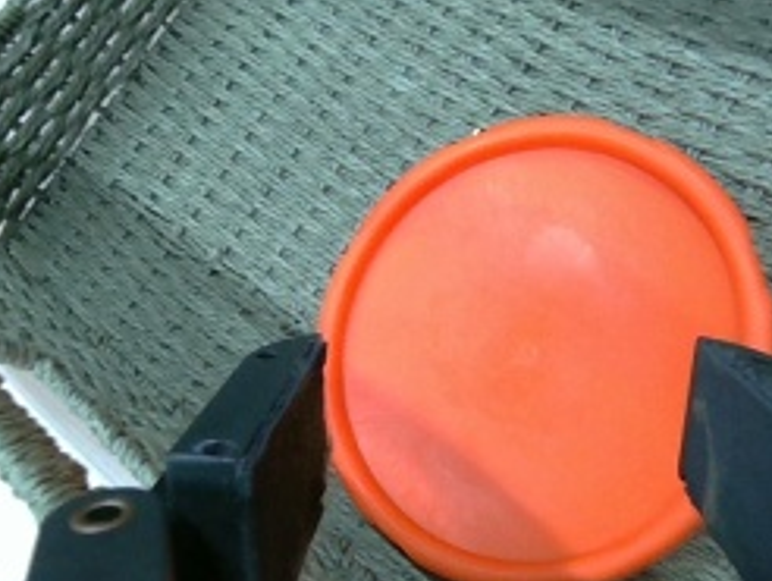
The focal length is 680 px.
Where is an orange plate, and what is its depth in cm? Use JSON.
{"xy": [547, 262], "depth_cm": 23.1}
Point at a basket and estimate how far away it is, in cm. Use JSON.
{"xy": [86, 171], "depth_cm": 33.8}
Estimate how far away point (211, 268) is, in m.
0.294
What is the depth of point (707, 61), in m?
0.245
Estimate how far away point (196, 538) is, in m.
0.071
